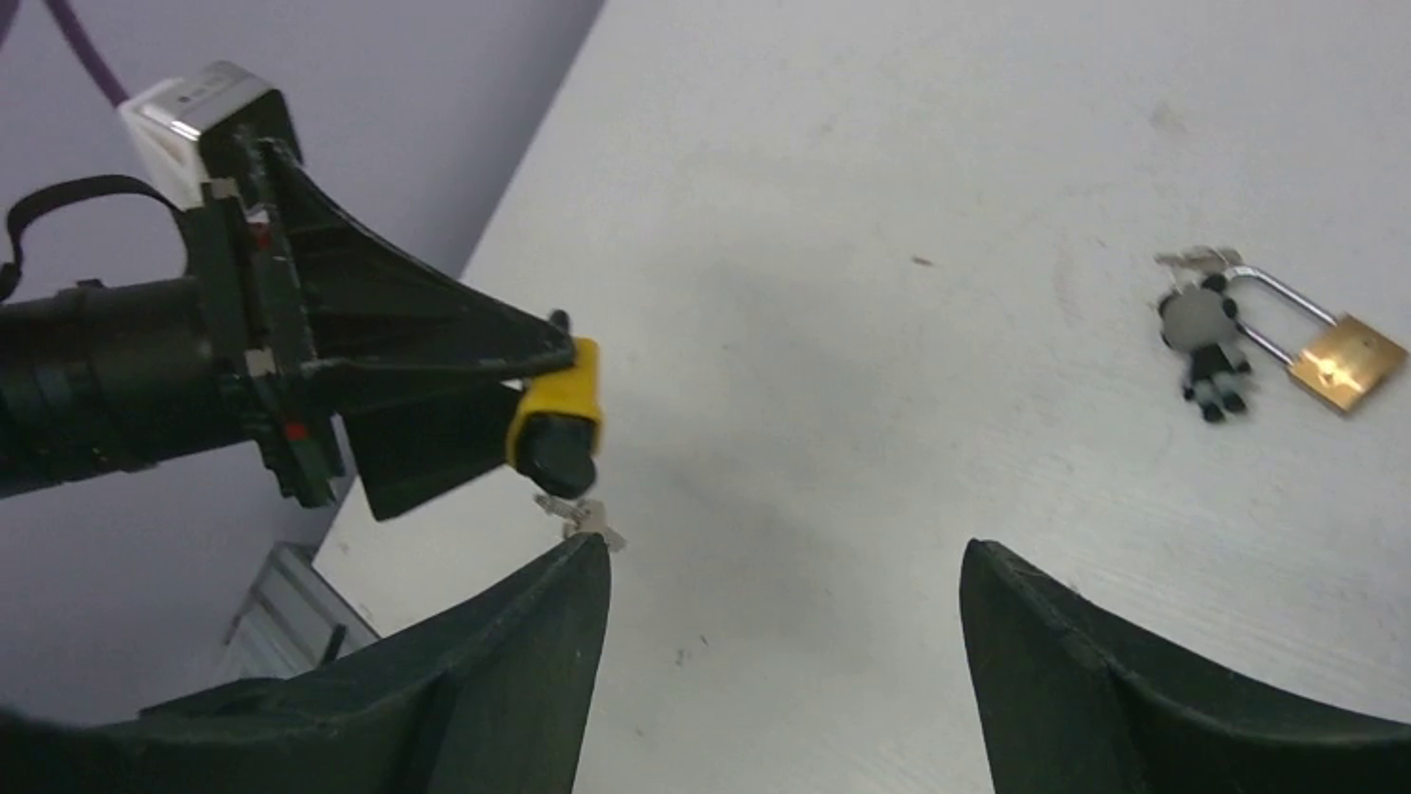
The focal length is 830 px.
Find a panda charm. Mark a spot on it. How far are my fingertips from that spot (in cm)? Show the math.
Where the fingertips would meet: pixel (782, 556), depth ≈ 14.9 cm
Panda charm: pixel (1193, 308), depth ≈ 32.5 cm
Forward = object depth − fingertip depth = 32.5 − 14.9 = 17.6 cm
Right of the fingertips ≈ 15.9 cm
Down from the fingertips ≈ -7.6 cm
Total distance = √(forward² + right² + down²) = √(17.6² + 15.9² + (-7.6)²) = 24.9 cm
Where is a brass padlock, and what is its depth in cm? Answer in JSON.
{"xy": [1351, 359], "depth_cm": 29.8}
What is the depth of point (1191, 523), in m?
0.320
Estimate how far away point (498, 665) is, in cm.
9.4
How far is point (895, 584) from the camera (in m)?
0.377
